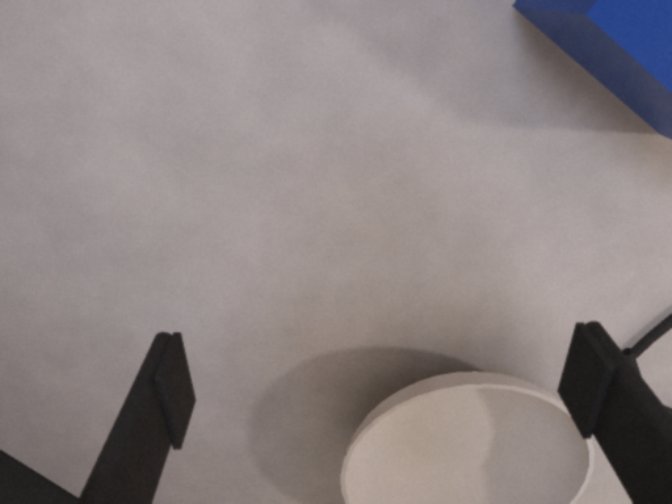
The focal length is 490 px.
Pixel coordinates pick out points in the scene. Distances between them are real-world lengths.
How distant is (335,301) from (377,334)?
37 millimetres

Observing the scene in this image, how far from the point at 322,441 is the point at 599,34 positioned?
0.302m

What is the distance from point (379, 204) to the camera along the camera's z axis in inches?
10.71

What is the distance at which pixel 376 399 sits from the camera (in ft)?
1.120

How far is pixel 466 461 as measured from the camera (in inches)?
14.41

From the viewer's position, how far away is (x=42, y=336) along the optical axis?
31.3 cm

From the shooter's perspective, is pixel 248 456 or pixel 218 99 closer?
pixel 218 99

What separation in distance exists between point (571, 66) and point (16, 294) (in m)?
0.332

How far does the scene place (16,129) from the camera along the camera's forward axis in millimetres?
251

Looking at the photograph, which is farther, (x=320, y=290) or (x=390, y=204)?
(x=320, y=290)

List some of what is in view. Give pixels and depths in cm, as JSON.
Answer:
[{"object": "bowl", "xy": [467, 445], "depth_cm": 35.8}]

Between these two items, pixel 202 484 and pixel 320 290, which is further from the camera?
pixel 202 484

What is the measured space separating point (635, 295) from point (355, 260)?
0.174 m

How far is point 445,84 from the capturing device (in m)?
0.243

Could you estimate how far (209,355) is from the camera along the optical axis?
321 millimetres

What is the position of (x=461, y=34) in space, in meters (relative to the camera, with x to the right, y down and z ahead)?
(0.059, -0.102, 0.232)

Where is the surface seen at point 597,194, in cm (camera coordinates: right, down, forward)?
(14.3, -3.1, 27.1)

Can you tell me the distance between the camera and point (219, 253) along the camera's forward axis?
0.938 ft
